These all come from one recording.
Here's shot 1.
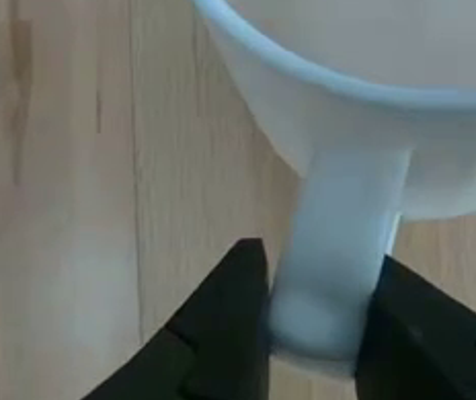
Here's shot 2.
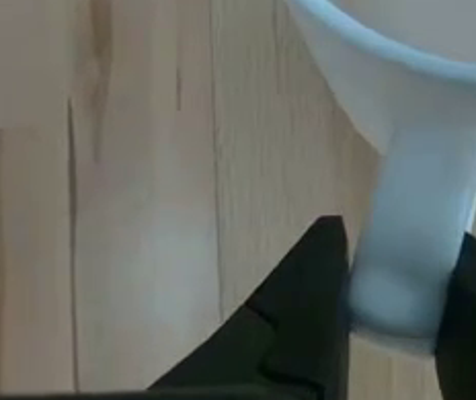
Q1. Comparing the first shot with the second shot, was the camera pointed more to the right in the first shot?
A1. yes

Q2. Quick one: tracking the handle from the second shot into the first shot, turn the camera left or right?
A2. left

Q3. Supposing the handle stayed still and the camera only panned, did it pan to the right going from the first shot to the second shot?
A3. no

